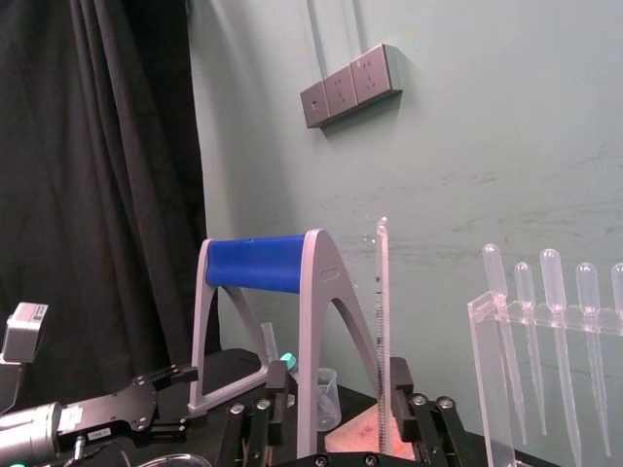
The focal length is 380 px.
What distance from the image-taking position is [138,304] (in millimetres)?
1036

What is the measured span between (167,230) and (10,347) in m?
0.681

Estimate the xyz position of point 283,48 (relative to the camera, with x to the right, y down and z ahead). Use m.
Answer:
(-0.081, -0.494, 0.982)

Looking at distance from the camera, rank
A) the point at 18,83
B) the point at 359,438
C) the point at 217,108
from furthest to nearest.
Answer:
the point at 217,108 → the point at 18,83 → the point at 359,438

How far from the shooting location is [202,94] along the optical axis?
1359 mm

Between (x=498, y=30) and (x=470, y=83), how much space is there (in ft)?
0.271

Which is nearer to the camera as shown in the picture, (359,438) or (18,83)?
(359,438)

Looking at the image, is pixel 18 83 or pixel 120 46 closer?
pixel 120 46

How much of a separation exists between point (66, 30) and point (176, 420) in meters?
1.212

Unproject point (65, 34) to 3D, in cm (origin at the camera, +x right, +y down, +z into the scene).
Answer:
(-72.9, -60.0, 111.0)

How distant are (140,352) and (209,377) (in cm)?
38.8

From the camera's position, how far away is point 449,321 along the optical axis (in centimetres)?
75.4

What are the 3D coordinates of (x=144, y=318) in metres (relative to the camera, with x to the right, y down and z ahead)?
(-0.466, 0.216, 1.041)

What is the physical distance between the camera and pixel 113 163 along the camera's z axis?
100.9 centimetres

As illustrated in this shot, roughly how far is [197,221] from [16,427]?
0.929 meters

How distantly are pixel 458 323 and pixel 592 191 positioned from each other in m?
0.328

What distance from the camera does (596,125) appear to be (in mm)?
517

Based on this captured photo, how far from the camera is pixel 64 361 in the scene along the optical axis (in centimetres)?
110.4

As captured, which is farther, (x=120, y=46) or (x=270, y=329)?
(x=120, y=46)

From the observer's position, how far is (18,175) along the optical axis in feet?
3.464

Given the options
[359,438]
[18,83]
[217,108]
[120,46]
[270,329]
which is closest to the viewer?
[359,438]

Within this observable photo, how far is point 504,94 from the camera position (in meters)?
0.599

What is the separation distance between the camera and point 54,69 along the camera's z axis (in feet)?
3.609
